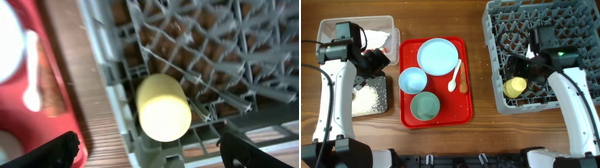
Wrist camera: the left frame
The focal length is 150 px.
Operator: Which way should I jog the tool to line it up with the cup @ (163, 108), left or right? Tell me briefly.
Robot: My answer: right.
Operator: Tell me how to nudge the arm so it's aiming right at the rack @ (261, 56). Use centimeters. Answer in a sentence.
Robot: The move is 19.1 centimeters right and 0.8 centimeters up.
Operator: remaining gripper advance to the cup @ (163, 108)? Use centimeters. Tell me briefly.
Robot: Around 6.3 centimeters to go.
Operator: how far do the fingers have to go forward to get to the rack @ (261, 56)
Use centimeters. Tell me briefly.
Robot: About 17.9 centimeters, forward only.
